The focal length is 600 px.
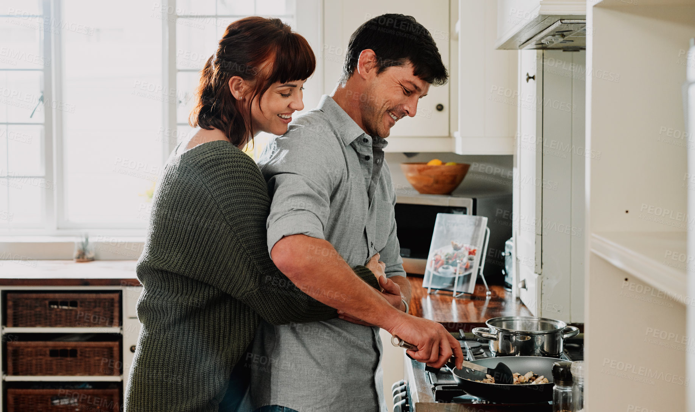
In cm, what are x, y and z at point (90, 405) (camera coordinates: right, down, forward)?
(-111, 87, 261)

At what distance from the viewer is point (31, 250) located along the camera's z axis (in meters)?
3.16

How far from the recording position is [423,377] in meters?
1.42

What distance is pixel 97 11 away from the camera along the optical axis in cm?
332

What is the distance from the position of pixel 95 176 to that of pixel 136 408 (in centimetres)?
261

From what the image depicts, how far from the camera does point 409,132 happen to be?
276 cm

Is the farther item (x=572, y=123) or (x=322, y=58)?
(x=322, y=58)

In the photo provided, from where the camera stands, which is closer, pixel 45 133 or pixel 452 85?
pixel 452 85

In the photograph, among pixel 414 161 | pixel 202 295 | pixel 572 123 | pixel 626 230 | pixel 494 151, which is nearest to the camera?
pixel 626 230

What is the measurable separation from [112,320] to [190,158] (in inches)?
71.8

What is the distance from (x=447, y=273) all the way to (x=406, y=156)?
3.47 feet

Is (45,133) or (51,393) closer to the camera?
(51,393)

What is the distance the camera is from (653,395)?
2.35 feet

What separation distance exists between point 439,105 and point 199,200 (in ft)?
6.20

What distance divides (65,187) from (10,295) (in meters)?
0.95

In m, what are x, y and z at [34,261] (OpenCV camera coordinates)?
(-1.61, 0.28, 3.09)

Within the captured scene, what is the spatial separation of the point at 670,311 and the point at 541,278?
4.05ft

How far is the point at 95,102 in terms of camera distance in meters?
3.36

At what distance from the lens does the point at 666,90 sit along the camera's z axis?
72cm

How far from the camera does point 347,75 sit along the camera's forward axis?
1.29 m

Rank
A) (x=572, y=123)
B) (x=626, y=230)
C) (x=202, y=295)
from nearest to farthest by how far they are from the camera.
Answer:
(x=626, y=230), (x=202, y=295), (x=572, y=123)

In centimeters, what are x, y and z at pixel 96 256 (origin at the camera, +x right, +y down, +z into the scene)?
(-131, 26, 314)

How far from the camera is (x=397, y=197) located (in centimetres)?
268
